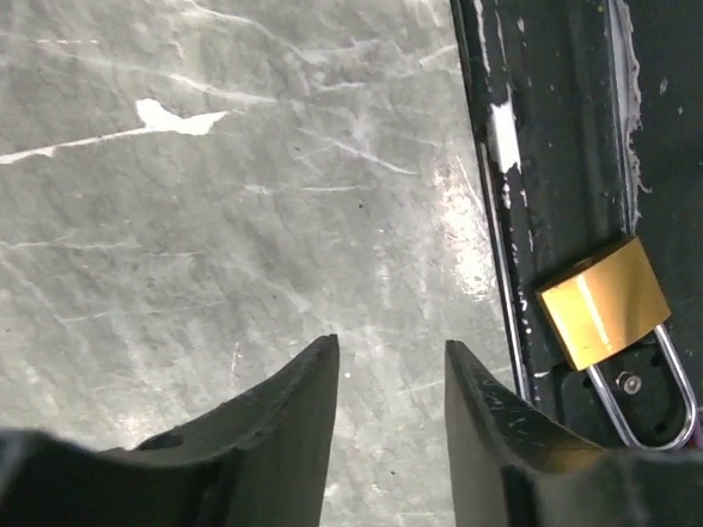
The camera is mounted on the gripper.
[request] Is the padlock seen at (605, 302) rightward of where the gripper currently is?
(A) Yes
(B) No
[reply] A
